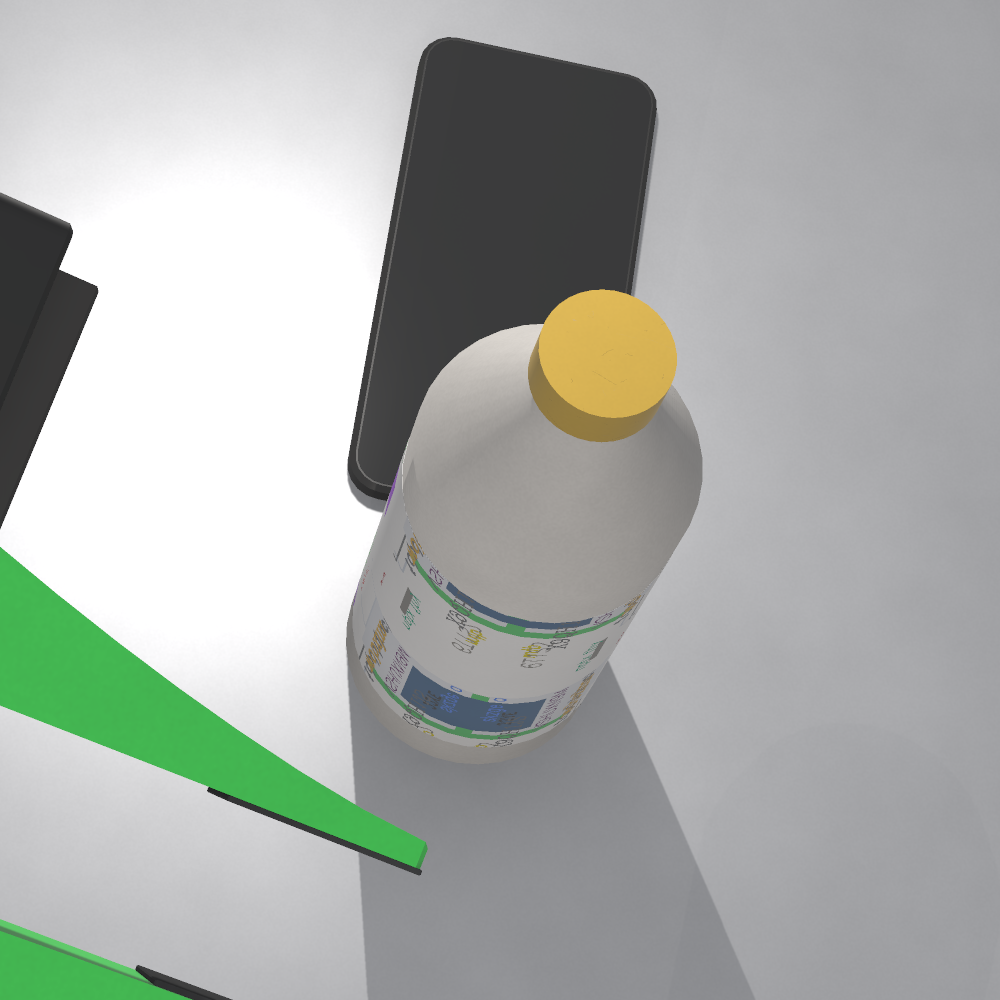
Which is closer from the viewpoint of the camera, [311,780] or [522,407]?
[311,780]

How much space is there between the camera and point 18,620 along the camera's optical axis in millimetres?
355

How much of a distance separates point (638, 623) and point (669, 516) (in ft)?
0.47

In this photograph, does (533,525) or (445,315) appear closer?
(533,525)

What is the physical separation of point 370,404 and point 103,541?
0.269 ft

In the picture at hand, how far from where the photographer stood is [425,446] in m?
0.67

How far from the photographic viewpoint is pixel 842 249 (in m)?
0.86

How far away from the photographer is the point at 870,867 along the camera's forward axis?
2.604 feet

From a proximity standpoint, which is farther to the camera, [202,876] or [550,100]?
[550,100]

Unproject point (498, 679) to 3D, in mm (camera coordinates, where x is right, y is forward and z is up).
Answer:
(0, 722, -44)

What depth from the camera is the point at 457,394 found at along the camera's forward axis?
669mm

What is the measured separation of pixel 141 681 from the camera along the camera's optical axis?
14.27 inches

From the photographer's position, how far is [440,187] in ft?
2.76

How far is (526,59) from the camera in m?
0.86

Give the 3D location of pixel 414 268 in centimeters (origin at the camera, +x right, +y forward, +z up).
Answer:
(-2.4, 83.0, 6.5)

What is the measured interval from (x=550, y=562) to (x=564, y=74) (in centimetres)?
24.3

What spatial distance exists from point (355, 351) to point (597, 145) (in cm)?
9.6
